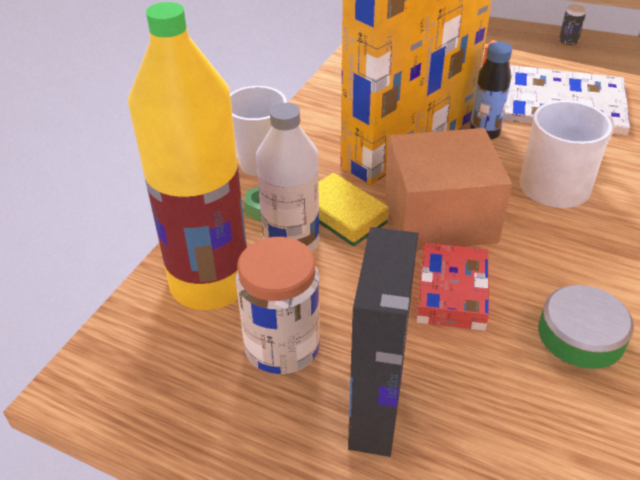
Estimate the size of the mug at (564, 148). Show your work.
Actual span: about 12.8 cm
Edge pixels: (546, 205), (580, 103)
Span in pixels = sqrt((580 - 546)^2 + (205 - 103)^2) = 108 px
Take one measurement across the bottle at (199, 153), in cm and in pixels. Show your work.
Actual span: about 8.3 cm
Edge pixels: (141, 160), (235, 150)
Span in pixels = sqrt((235 - 141)^2 + (160 - 150)^2) = 95 px
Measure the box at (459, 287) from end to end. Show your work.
Actual span: about 6.9 cm
Edge pixels: (420, 283), (488, 290)
Span in pixels = sqrt((488 - 420)^2 + (290 - 283)^2) = 68 px
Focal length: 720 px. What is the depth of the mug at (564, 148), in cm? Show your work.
Depth = focal length * actual span / span in pixels = 720 * 12.8 / 108 = 85.3 cm
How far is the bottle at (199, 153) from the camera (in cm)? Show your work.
Depth = focal length * actual span / span in pixels = 720 * 8.3 / 95 = 62.9 cm
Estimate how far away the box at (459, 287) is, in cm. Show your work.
Depth = focal length * actual span / span in pixels = 720 * 6.9 / 68 = 73.1 cm
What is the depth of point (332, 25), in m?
2.707
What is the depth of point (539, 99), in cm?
101.7
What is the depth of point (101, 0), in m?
2.878
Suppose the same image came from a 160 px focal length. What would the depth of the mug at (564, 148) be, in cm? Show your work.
Depth = focal length * actual span / span in pixels = 160 * 12.8 / 108 = 19.0 cm
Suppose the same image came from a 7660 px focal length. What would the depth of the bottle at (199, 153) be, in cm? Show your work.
Depth = focal length * actual span / span in pixels = 7660 * 8.3 / 95 = 669.2 cm
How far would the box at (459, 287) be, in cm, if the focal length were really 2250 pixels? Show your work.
Depth = focal length * actual span / span in pixels = 2250 * 6.9 / 68 = 228.3 cm
